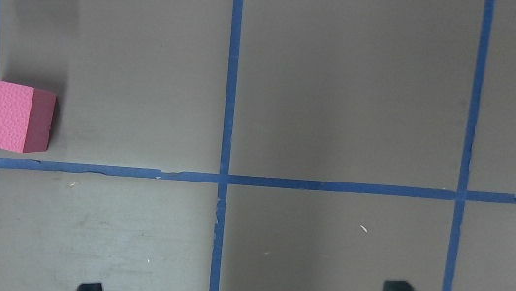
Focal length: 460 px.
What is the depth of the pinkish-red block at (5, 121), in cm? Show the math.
Real span ≈ 5.8 cm
Edge pixels: (0, 148), (13, 84)
Apparent span = sqrt((13 - 0)^2 + (148 - 84)^2) = 65 px
Distance from the camera = focal length * real span / apparent span = 460 * 5.8 / 65 = 41.0 cm
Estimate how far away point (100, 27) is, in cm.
45.5
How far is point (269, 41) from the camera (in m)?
0.454
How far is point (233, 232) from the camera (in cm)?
47.5
